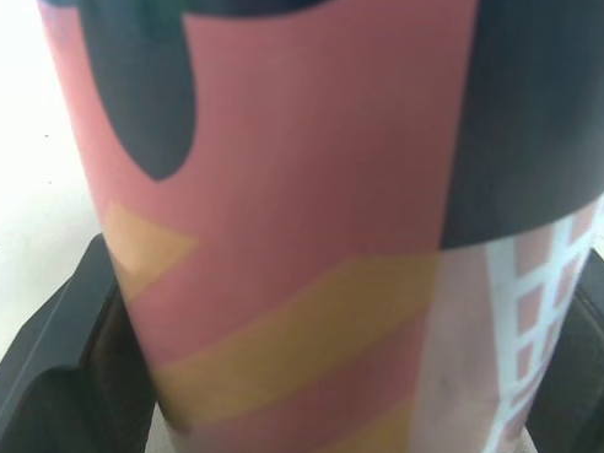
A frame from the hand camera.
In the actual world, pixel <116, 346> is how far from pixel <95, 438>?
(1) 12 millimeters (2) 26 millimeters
(1) 12 millimeters
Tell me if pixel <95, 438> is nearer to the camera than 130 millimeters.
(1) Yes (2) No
(1) Yes
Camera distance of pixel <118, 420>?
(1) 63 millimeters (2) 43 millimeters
(1) 63 millimeters
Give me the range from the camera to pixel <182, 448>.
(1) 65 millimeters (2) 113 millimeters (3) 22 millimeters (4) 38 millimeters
(1) 65 millimeters
